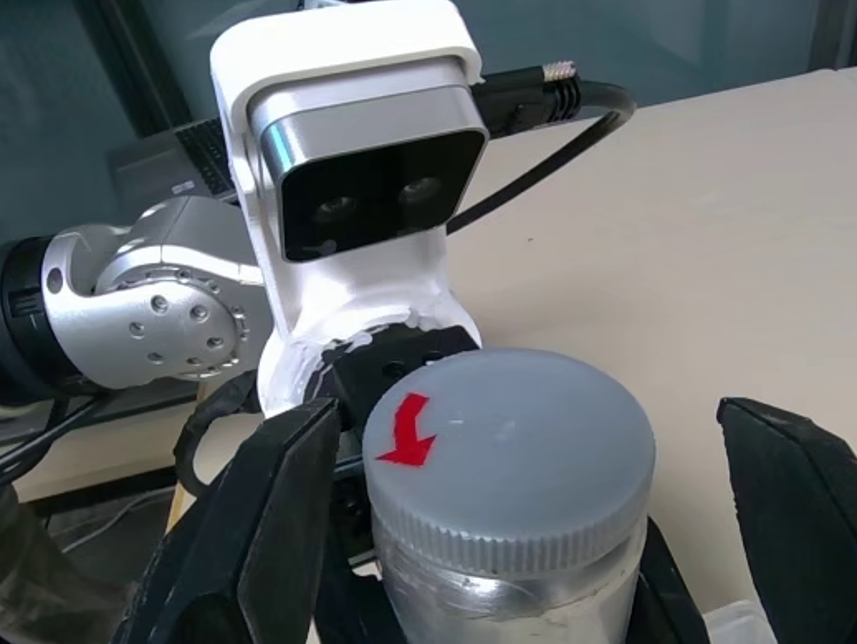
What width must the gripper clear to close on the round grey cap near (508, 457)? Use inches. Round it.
2 inches
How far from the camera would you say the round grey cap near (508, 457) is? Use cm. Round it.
10 centimeters
